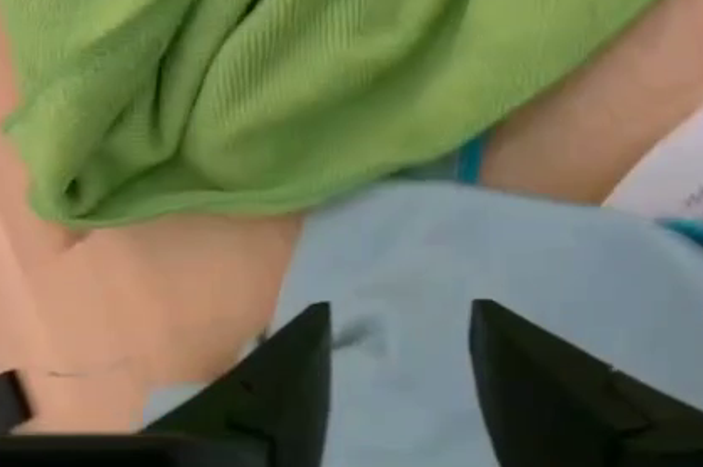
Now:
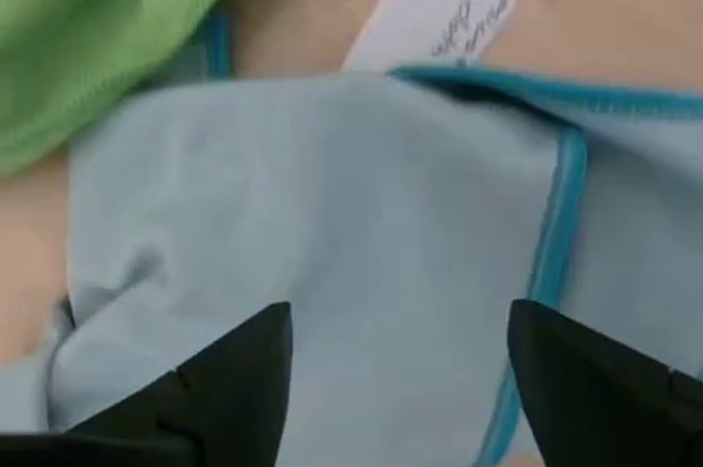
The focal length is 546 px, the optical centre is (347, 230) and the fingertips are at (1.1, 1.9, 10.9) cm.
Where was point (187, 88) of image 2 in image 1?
[448, 186]
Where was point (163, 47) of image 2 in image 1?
[437, 147]
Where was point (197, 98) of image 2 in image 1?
[454, 197]
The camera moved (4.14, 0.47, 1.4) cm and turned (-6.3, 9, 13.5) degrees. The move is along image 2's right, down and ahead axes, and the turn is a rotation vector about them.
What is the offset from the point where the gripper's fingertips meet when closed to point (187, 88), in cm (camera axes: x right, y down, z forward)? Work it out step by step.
In image 1: (448, 186)
Lens distortion: small
Without the rotation = (448, 186) rotated by (6.3, -9, -13.5) degrees = (343, 114)
Disparity in x = 343 - 187 = 156 px
Pixels from centre = 343 - 347 = -4 px
Depth = (focal length * move right - pixels from centre * move ahead) / disparity = (546 * 4.14 - (-4) * 1.4) / 156 = (2260.44 - (-5.6)) / 156 = 2266.04 / 156 = 14.5 cm
Right of the camera = (x - centre x) * depth / focal length = (187 - 347) * 14.5 / 546 = -4.2 cm
Down from the camera = (y - centre y) * depth / focal length = (88 - 230) * 14.5 / 546 = -3.8 cm
Offset = (right, down, depth) - fingertips = (-4.2, -3.8, 14.5) - (1.1, 1.9, 10.9) = (-5.3, -5.7, 3.6) cm
Between the fingers? no
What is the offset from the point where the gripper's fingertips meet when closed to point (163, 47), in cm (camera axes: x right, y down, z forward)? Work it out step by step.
In image 1: (437, 147)
Lens distortion: small
Without the rotation = (437, 147) rotated by (6.3, -9, -13.5) degrees = (323, 77)
Disparity in x = 323 - 163 = 160 px
Pixels from centre = 323 - 347 = -24 px
Depth = (focal length * move right - pixels from centre * move ahead) / disparity = (546 * 4.14 - (-24) * 1.4) / 160 = (2260.44 - (-33.6)) / 160 = 2294.04 / 160 = 14.3 cm
Right of the camera = (x - centre x) * depth / focal length = (163 - 347) * 14.3 / 546 = -4.8 cm
Down from the camera = (y - centre y) * depth / focal length = (47 - 230) * 14.3 / 546 = -4.8 cm
Offset = (right, down, depth) - fingertips = (-4.8, -4.8, 14.3) - (1.1, 1.9, 10.9) = (-5.9, -6.7, 3.4) cm
Between the fingers? no
